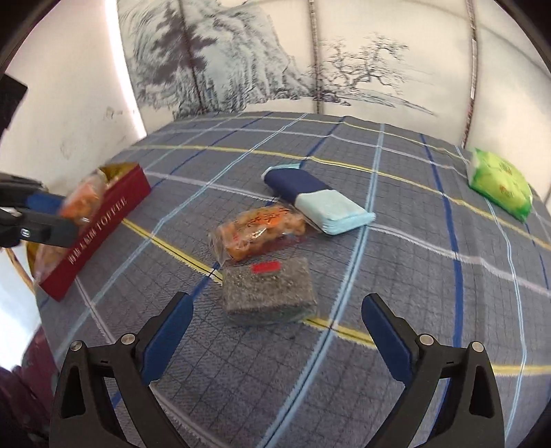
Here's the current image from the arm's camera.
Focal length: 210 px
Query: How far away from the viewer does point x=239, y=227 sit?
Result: ~0.177 m
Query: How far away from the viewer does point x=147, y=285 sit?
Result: ~0.169 m
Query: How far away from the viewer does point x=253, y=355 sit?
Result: ~0.124 m
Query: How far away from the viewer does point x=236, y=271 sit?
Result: ~0.142 m
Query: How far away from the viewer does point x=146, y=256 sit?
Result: ~0.195 m
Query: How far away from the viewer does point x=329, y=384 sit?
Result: ~0.105 m
